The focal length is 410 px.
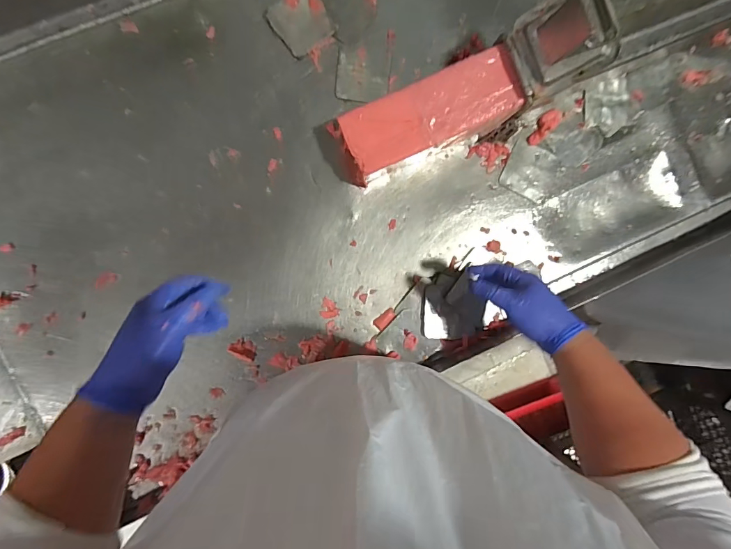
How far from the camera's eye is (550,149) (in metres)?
0.664

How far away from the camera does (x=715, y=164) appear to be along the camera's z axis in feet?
2.195

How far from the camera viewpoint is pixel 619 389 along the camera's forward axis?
1.270 ft

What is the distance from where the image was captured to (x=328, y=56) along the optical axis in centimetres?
66.0

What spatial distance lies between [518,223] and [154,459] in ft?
2.239

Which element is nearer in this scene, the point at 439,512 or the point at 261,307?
the point at 439,512

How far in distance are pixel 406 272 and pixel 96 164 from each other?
497 millimetres

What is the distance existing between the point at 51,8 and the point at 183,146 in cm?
25.2

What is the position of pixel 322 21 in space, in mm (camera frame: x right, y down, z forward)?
(-64, -393, 656)

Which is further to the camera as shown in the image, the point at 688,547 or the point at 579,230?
the point at 579,230

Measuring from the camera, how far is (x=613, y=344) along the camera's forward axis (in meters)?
0.869

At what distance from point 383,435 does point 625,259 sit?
0.595m

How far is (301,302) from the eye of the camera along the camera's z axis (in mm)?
663

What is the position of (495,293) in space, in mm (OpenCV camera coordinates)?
(160, 24, 490)

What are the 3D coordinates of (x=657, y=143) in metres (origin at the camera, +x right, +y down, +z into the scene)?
(0.497, -0.222, 0.658)

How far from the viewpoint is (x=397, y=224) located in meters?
0.668

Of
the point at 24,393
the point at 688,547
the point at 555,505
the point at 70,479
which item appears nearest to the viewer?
the point at 555,505

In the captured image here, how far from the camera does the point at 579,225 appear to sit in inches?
26.43

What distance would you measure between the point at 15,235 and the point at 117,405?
0.427 meters

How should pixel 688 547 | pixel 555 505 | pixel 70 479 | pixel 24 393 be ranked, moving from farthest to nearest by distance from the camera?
pixel 24 393 → pixel 70 479 → pixel 688 547 → pixel 555 505

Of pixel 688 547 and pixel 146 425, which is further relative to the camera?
pixel 146 425

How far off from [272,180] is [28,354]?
0.441 metres

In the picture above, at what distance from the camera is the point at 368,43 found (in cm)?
66.6
